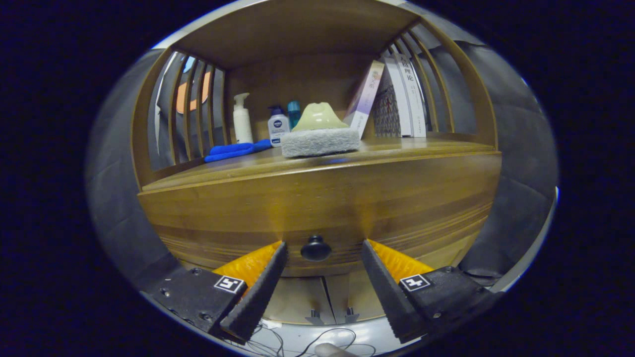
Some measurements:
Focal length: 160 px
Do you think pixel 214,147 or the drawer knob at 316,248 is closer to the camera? The drawer knob at 316,248
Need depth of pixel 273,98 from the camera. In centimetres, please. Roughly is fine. 41 centimeters
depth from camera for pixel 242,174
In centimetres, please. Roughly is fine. 12 centimeters
